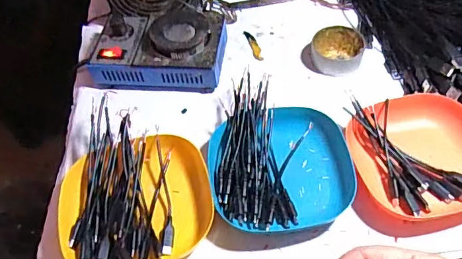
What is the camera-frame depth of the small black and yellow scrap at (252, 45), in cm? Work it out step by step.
Opposite edges: (247, 31), (260, 60)
Physical size across the line of sight ≈ 4.2 cm
Size in the image = √((260 - 247)² + (60 - 31)²) = 32 px
Focal length ≈ 440 px
Depth = focal length · physical size / size in the image = 440 · 4.2 / 32 = 57.8 cm
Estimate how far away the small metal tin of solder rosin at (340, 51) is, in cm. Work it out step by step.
Opposite edges: (310, 49), (364, 49)
Physical size across the line of sight ≈ 6.8 cm
Size in the image = 364 - 310 = 54 px
Depth = focal length · physical size / size in the image = 440 · 6.8 / 54 = 55.4 cm
